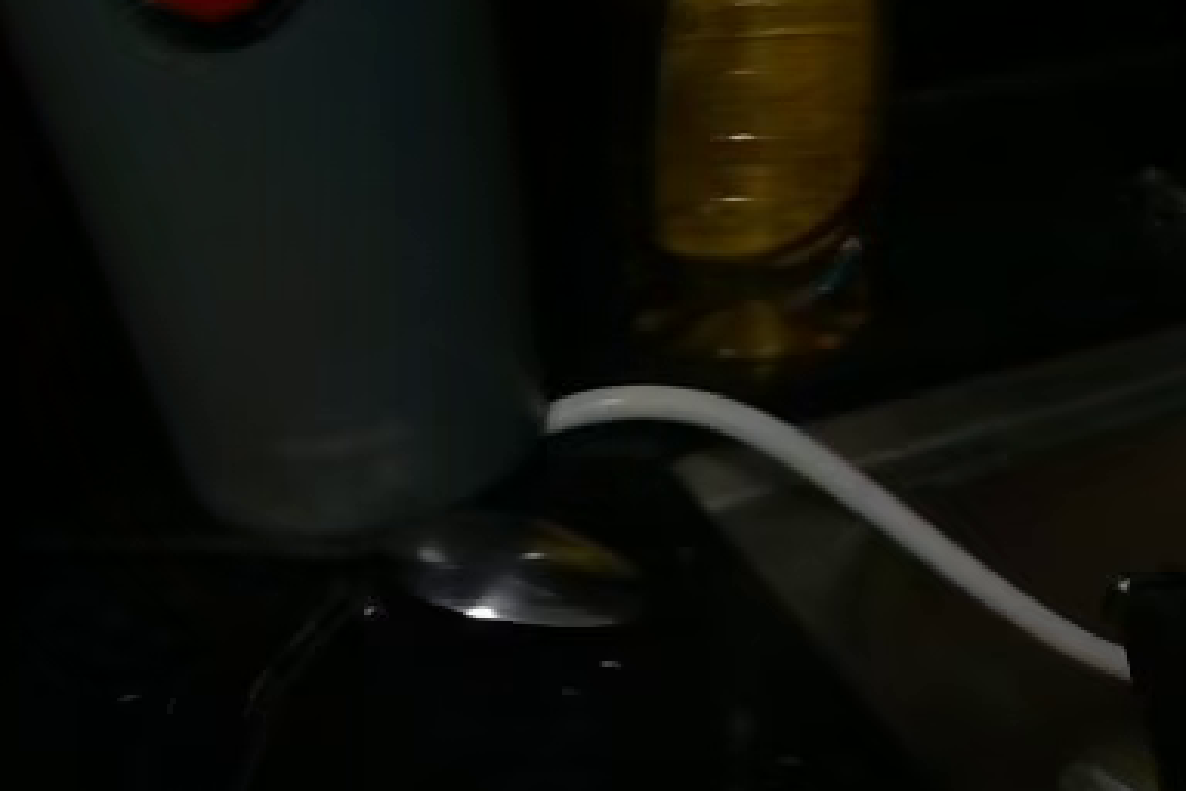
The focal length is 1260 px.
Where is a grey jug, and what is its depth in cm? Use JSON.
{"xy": [245, 106], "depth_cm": 26.9}
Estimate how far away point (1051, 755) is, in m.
0.47
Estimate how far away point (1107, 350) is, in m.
0.44
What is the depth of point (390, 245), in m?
0.30
